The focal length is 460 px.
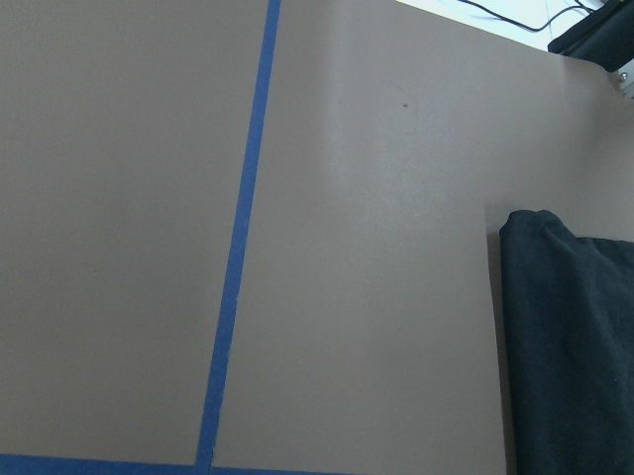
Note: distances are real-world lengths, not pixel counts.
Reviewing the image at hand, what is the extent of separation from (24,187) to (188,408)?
0.164m

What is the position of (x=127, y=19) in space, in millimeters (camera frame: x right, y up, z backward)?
(-139, 161, -335)

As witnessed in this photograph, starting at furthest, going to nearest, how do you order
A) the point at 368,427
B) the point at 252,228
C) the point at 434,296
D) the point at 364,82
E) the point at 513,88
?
the point at 513,88, the point at 364,82, the point at 434,296, the point at 252,228, the point at 368,427

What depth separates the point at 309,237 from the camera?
31.9cm

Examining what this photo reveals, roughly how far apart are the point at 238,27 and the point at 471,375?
31.5 cm

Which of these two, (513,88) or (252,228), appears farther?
(513,88)

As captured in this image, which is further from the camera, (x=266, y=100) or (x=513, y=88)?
(x=513, y=88)

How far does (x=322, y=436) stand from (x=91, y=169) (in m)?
0.219

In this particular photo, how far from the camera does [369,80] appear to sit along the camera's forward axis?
384mm

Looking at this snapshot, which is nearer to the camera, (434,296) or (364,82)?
(434,296)

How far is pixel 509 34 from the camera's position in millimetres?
634

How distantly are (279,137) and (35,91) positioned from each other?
0.162m

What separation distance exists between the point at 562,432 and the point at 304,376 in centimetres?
18.6

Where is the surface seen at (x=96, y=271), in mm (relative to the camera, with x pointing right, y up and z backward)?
(-130, -19, -271)

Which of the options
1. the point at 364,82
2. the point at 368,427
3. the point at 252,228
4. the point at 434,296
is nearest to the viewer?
the point at 368,427

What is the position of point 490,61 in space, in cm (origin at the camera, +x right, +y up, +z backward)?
(16.5, 17.0, -43.8)

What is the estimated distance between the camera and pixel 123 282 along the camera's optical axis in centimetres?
27.3

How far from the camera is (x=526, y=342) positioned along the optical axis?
0.335 metres

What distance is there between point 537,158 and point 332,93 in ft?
0.643

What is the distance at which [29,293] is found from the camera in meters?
0.256

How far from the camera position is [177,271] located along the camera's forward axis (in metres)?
0.285

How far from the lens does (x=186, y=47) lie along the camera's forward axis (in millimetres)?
342

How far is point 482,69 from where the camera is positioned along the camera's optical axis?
0.431 metres
